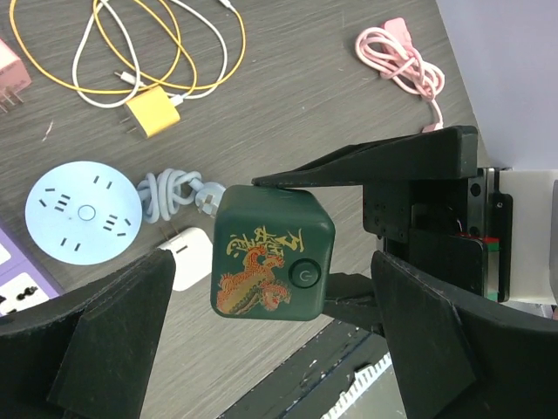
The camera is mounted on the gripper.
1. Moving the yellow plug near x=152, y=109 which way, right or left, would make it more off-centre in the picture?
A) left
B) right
A
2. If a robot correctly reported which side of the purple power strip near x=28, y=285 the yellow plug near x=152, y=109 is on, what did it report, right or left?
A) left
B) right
B
